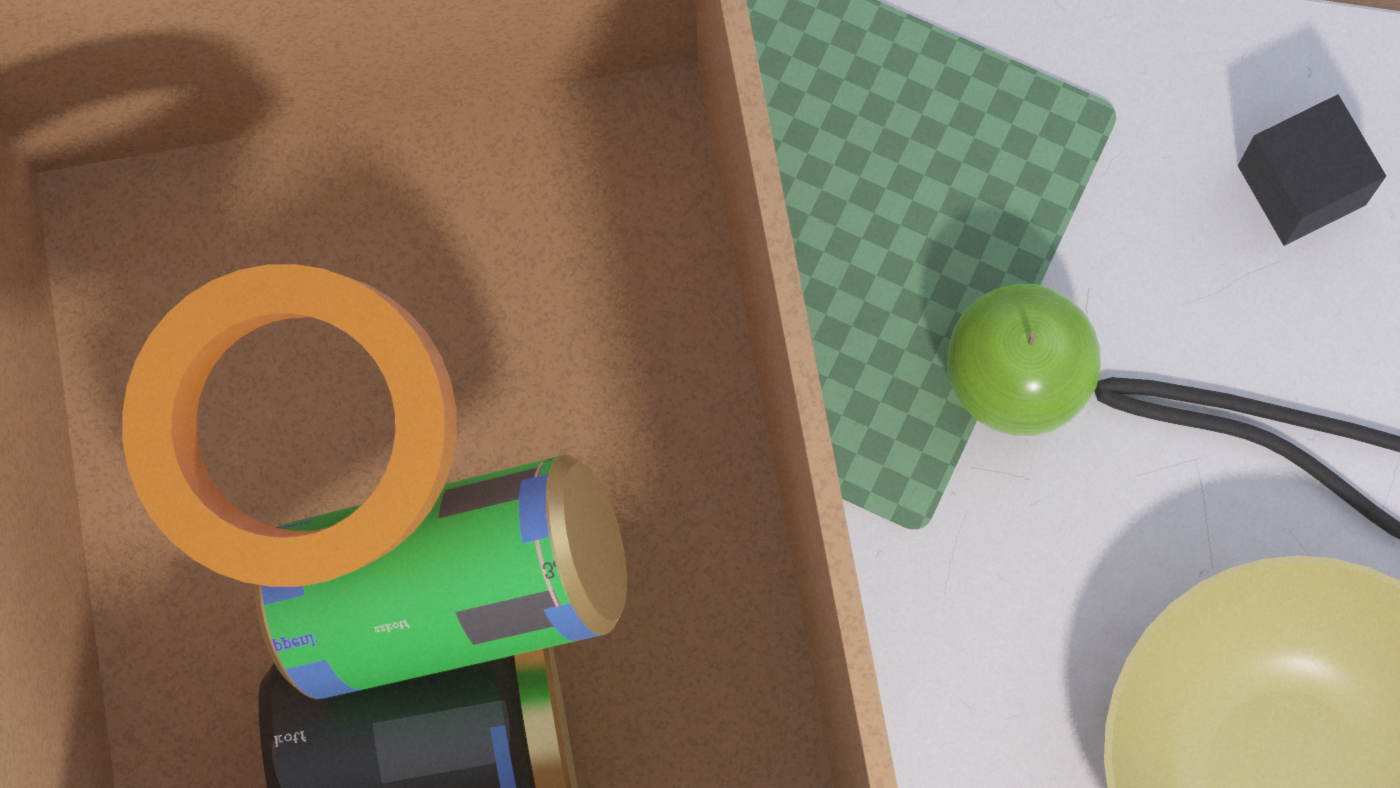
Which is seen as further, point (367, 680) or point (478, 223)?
point (478, 223)

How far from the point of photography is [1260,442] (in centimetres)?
118.8

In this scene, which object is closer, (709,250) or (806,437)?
(806,437)

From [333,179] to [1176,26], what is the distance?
363mm

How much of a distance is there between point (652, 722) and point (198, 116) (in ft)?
1.015

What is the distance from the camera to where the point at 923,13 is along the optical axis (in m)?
1.239

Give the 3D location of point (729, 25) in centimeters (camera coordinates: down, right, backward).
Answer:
(-12.7, 1.0, -100.2)

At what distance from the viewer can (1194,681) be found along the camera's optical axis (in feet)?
3.799

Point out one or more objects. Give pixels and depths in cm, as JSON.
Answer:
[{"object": "can", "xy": [458, 584], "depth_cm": 102.0}]

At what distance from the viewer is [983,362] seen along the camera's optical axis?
3.761 feet

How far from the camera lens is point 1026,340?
3.750ft

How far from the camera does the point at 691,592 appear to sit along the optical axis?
3.855ft

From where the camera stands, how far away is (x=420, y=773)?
3.517 feet

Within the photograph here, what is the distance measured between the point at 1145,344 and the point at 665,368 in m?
0.199

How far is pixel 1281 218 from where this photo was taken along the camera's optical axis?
47.19 inches

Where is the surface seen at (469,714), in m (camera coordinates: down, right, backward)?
(0.119, -0.085, -1.075)

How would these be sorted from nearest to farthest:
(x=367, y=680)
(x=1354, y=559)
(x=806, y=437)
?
(x=806, y=437) → (x=367, y=680) → (x=1354, y=559)

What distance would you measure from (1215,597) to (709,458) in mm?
211
